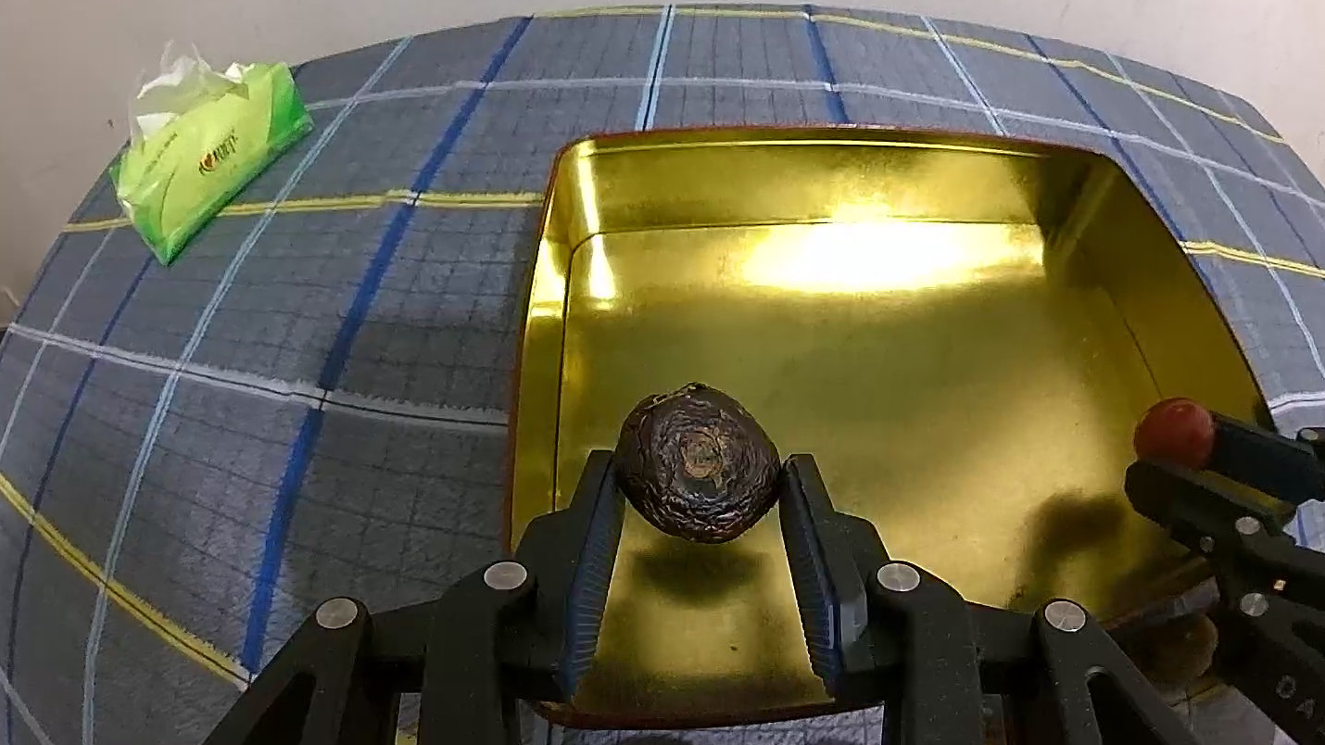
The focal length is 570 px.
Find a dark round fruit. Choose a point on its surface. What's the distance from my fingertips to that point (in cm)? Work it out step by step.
Where the fingertips would meet: at (698, 467), depth ~ 13.1 cm
Dark round fruit: at (698, 468), depth ~ 10.8 cm
Ahead = object depth - fingertip depth = 10.8 - 13.1 = -2.3 cm
Right of the fingertips ~ 0.0 cm
Down from the fingertips ~ -0.6 cm
Total distance = sqrt(ahead**2 + right**2 + down**2) = sqrt((-2.3)**2 + 0.0**2 + (-0.6)**2) = 2.4 cm
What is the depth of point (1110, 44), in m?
0.50
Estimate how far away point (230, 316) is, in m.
0.20
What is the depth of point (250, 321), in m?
0.20
